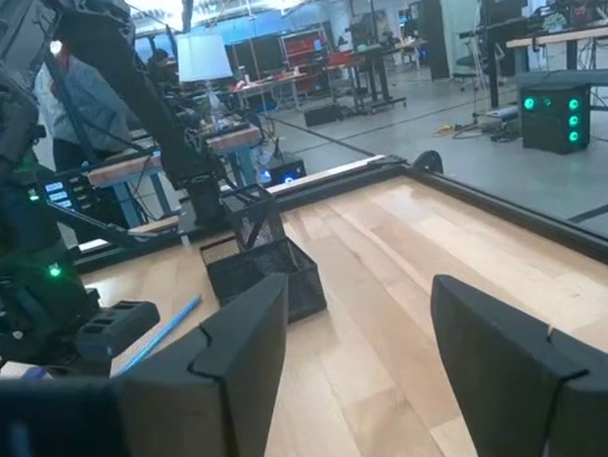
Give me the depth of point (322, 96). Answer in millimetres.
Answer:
~4570 millimetres
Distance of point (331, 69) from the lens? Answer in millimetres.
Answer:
~4471 millimetres
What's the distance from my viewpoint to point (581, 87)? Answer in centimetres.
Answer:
~269 centimetres
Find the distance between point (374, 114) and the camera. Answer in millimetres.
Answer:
~4593 millimetres
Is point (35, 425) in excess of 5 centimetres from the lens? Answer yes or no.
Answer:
No
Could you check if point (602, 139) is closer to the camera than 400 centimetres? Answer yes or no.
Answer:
Yes
